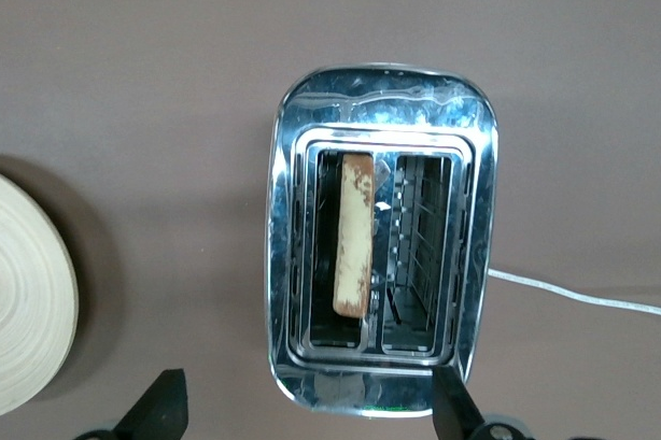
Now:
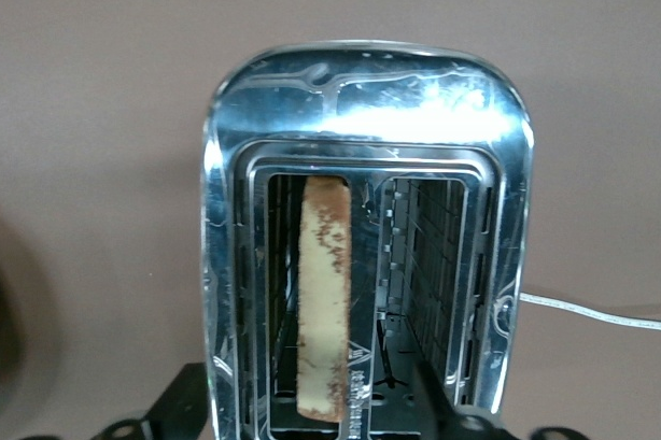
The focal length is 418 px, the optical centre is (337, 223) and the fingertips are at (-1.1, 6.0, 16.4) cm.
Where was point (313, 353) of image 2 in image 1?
[350, 257]
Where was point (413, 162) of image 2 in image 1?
[417, 145]
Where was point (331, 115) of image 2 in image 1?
[362, 111]
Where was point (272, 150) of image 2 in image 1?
[322, 134]
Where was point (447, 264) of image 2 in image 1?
[439, 221]
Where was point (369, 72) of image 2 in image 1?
[388, 83]
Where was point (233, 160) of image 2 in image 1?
[294, 141]
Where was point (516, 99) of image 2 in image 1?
[485, 103]
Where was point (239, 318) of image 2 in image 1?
[292, 253]
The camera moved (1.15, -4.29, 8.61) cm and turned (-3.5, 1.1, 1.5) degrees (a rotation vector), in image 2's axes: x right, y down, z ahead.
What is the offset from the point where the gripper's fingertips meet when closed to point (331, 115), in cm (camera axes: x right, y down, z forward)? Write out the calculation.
Match in image 1: (362, 111)
Lens distortion: small
With the camera's turn undone = (362, 111) rotated by (3.5, -1.1, -1.5) degrees = (351, 83)
Shift in y = 83 - 115 = -32 px
Pixels from centre = 83 - 223 = -140 px
Depth = (focal length * move down - pixels from centre * move ahead) / shift = (418 * (-4.29) - (-140) * 8.61) / (-32) = (-1793.22 - (-1205.4)) / (-32) = -587.82 / (-32) = 18.4 cm
Right of the camera = (x - centre x) * depth / focal length = (331 - 337) * 18.4 / 418 = -0.3 cm
Down from the camera = (y - centre y) * depth / focal length = (115 - 223) * 18.4 / 418 = -4.8 cm
Offset = (right, down, depth) - fingertips = (-0.3, -4.8, 18.4) - (-1.1, 6.0, 16.4) = (0.8, -10.8, 2.0) cm
Between the fingers? no
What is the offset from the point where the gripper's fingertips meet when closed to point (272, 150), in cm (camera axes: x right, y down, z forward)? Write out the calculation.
Match in image 1: (322, 134)
Lens distortion: small
With the camera's turn undone = (322, 134) rotated by (3.5, -1.1, -1.5) degrees = (311, 107)
Shift in y = 107 - 150 = -43 px
Pixels from centre = 107 - 223 = -116 px
Depth = (focal length * move down - pixels from centre * move ahead) / shift = (418 * (-4.29) - (-116) * 8.61) / (-43) = (-1793.22 - (-998.76)) / (-43) = -794.46 / (-43) = 18.5 cm
Right of the camera = (x - centre x) * depth / focal length = (272 - 337) * 18.5 / 418 = -2.9 cm
Down from the camera = (y - centre y) * depth / focal length = (150 - 223) * 18.5 / 418 = -3.2 cm
Offset = (right, down, depth) - fingertips = (-2.9, -3.2, 18.5) - (-1.1, 6.0, 16.4) = (-1.8, -9.2, 2.1) cm
Between the fingers? no
